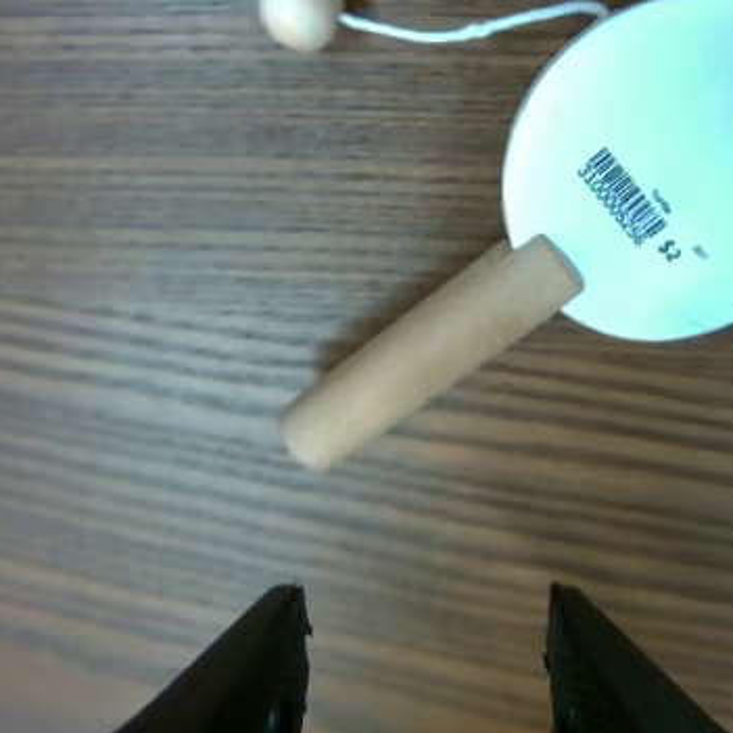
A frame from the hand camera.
How far should I advance the hand so its fingertips are level with the white paddle drum near (679, 170)? about 2.7 cm
If the gripper were to line up with the white paddle drum near (679, 170), would it shift left or right? right
To get the white paddle drum near (679, 170) straight ahead of the gripper, up or down in its camera view? up
